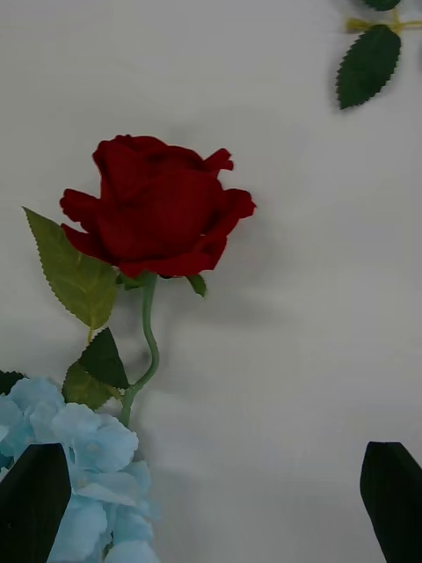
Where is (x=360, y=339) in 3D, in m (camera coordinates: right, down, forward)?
(0.091, 0.034, 0.204)

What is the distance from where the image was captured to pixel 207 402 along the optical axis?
8.45 inches

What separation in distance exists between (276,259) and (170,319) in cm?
7.4

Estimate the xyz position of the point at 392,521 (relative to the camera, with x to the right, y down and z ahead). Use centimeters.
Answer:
(4.7, 6.0, 8.6)

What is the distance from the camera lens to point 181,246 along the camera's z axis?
147mm

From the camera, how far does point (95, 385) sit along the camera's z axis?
0.212 metres

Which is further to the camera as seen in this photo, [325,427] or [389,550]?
[325,427]

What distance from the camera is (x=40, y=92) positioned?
21.5 cm

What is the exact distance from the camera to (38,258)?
221 mm

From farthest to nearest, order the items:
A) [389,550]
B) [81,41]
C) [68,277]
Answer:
[81,41], [68,277], [389,550]

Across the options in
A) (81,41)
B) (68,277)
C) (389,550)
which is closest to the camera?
(389,550)

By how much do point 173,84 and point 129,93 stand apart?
27 millimetres

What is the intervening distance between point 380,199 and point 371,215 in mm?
11

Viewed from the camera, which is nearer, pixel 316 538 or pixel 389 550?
pixel 389 550

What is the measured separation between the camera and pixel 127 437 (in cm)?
20.2

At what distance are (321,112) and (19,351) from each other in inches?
9.41

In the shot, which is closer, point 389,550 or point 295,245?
point 389,550

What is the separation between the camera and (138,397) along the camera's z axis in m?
0.219

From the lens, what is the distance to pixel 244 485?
215 millimetres

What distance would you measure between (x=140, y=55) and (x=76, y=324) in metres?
0.170

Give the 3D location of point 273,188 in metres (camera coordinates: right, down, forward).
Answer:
(0.040, -0.056, 0.204)

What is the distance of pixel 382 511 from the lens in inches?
3.57
